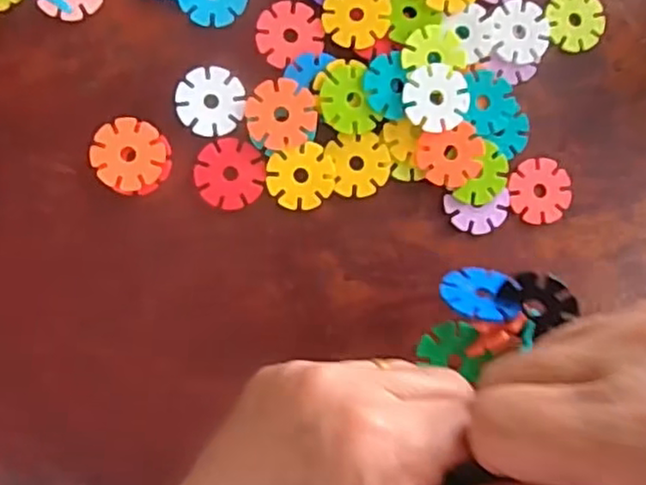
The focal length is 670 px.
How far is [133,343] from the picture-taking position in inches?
11.89

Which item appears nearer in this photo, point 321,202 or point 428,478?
point 428,478

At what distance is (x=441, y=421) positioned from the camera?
0.597 feet

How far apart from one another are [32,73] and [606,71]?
277 mm

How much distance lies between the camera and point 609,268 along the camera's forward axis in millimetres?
334

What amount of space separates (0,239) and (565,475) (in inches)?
9.74

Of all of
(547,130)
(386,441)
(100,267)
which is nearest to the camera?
(386,441)

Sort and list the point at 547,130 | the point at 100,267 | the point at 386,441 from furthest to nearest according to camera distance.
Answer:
1. the point at 547,130
2. the point at 100,267
3. the point at 386,441

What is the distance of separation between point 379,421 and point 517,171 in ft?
0.632

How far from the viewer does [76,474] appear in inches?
11.65

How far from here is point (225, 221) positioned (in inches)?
12.19

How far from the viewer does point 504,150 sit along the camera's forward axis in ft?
1.074

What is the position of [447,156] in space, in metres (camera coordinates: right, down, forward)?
(0.059, -0.041, 0.318)

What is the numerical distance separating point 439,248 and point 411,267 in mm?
17

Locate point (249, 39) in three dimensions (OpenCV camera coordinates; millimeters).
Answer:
(-34, -95, 313)

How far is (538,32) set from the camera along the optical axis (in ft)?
1.081

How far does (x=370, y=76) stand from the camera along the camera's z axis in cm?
31.3

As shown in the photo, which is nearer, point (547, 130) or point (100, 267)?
point (100, 267)

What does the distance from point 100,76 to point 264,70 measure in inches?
2.93

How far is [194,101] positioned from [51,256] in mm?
95

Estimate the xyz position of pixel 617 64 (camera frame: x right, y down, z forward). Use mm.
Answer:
(149, -90, 339)

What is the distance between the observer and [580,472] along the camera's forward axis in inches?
6.10
